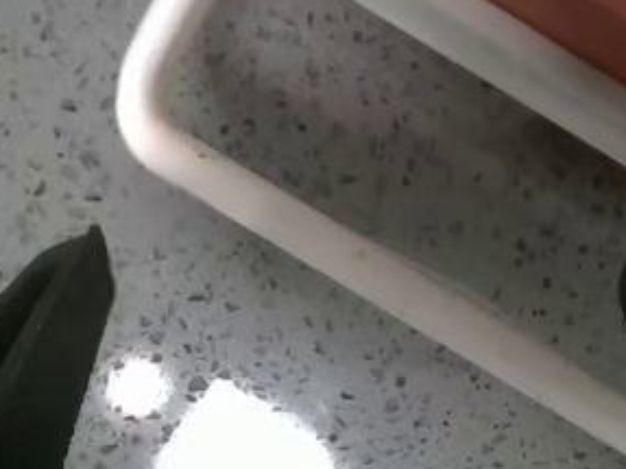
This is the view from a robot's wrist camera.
Checking point [581, 92] against point [598, 465], the one with less depth is point [581, 92].
Checking the handle at [339, 247] against point [9, 107], the one with less depth is the handle at [339, 247].
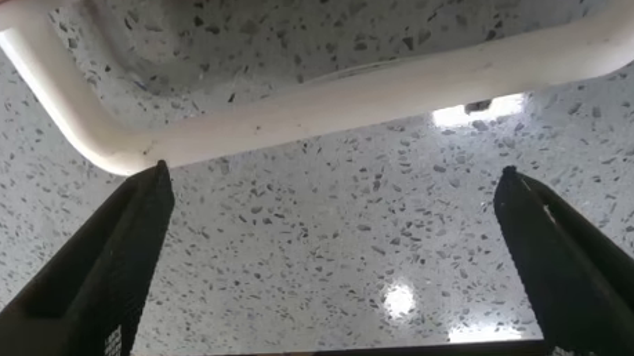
Checking the handle at [330, 94] against point [572, 305], the one with less depth is point [572, 305].
Checking point [32, 62] against point [238, 32], the one with less depth is point [32, 62].
